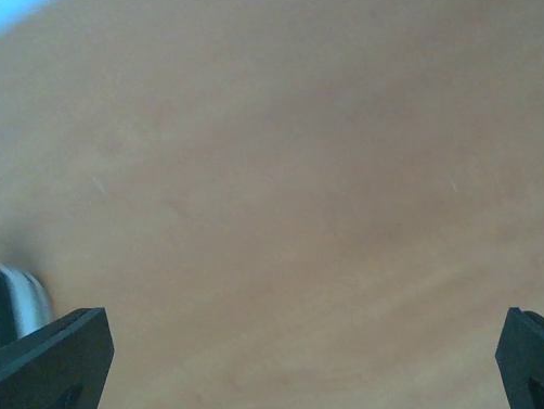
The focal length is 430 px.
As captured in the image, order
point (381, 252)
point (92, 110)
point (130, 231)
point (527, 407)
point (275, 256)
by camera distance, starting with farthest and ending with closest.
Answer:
point (92, 110), point (130, 231), point (275, 256), point (381, 252), point (527, 407)

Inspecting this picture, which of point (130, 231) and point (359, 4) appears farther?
point (130, 231)

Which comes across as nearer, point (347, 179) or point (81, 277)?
point (347, 179)

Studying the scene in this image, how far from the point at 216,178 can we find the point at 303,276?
0.092 meters

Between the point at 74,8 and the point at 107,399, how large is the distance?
0.333 metres

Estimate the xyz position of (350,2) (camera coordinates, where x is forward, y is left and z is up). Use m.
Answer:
(0.289, -0.055, 0.142)

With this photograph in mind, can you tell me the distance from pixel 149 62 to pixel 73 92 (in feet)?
0.250

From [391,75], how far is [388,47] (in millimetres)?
21

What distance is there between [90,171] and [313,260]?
0.194 metres

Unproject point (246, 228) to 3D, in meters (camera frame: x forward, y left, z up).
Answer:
(0.281, 0.016, -0.015)

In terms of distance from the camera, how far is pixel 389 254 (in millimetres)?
244

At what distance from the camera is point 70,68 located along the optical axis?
0.375 meters

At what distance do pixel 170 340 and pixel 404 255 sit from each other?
158mm

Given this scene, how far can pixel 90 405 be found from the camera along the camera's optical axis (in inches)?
3.64

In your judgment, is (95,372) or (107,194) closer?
(95,372)

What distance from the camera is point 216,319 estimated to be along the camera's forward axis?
0.900 ft

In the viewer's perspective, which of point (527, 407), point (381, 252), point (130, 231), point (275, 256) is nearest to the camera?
point (527, 407)

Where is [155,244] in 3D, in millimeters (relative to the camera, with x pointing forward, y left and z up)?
(303, 81, -28)

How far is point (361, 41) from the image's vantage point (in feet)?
0.918

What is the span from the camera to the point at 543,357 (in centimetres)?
7.6

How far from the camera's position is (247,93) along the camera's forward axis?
303 mm

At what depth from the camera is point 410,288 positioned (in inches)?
9.28

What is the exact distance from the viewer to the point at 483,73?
0.246 metres
